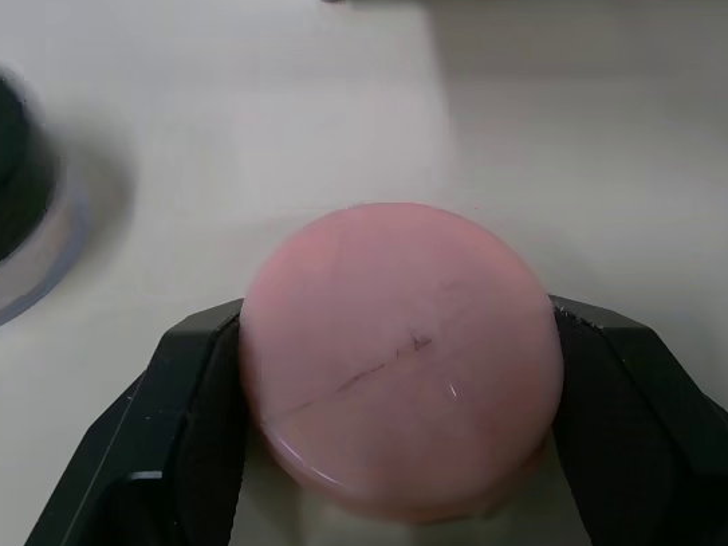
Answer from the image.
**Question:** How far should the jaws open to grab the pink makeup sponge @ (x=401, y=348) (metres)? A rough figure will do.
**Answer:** Roughly 0.05 metres.

